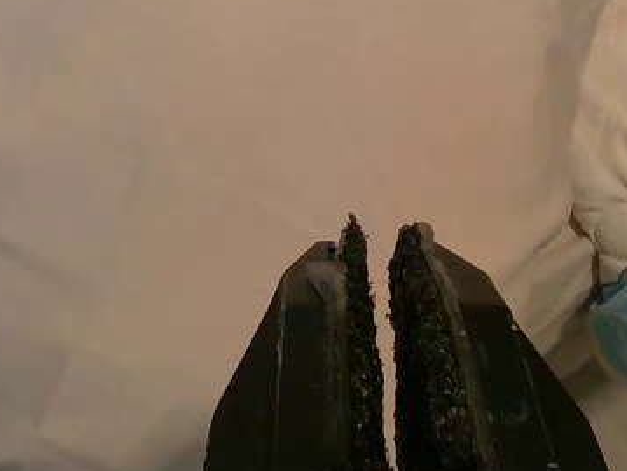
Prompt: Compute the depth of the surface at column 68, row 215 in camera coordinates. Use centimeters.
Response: 28 centimeters.

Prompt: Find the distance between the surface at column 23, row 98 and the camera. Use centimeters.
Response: 29 centimeters.

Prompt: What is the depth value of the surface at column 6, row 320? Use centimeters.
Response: 28 centimeters.

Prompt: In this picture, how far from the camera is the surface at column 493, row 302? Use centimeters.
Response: 9 centimeters.

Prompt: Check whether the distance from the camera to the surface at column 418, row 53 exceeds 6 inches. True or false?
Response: True.

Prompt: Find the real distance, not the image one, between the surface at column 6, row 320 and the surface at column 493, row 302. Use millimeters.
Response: 237 millimeters.

